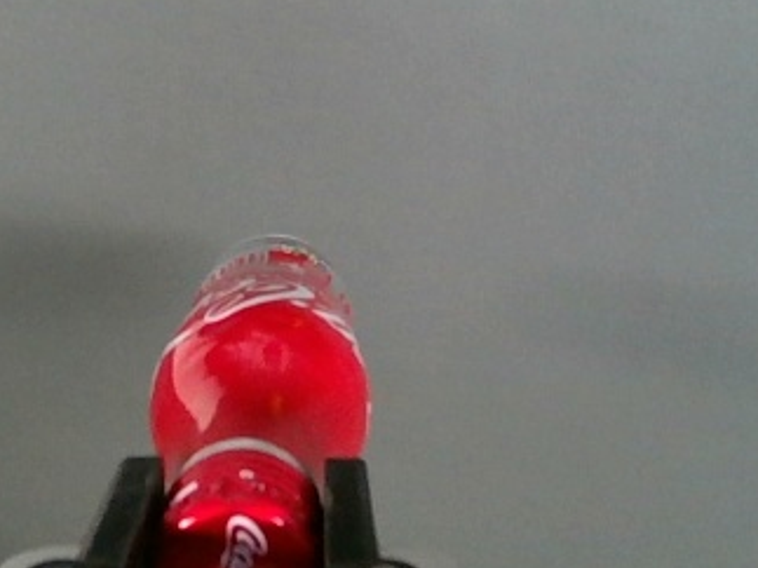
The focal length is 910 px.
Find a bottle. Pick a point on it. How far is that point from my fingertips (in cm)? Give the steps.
Where the fingertips would meet: at (231, 509), depth ≈ 15.5 cm
Bottle: at (259, 386), depth ≈ 17.1 cm
Ahead = object depth - fingertip depth = 17.1 - 15.5 = 1.6 cm
Right of the fingertips ≈ 0.4 cm
Down from the fingertips ≈ -1.8 cm
Straight-line distance = √(ahead² + right² + down²) = √(1.6² + 0.4² + (-1.8)²) = 2.4 cm
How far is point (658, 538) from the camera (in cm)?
63.7
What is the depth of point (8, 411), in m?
0.618
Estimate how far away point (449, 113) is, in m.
0.574
